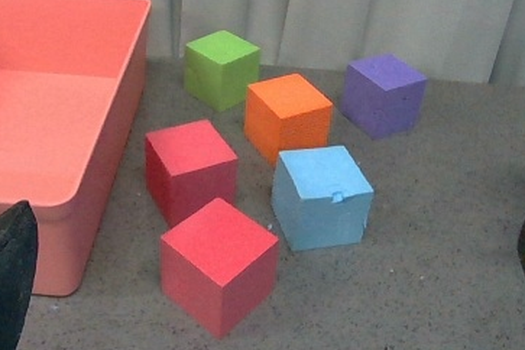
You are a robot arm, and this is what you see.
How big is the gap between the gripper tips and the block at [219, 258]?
28.6 cm

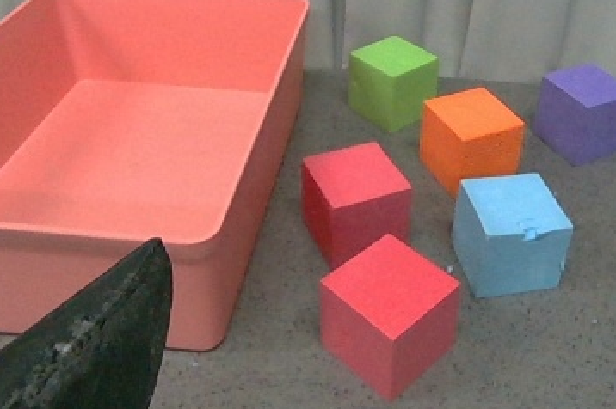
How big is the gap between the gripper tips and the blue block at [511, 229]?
34.7 cm

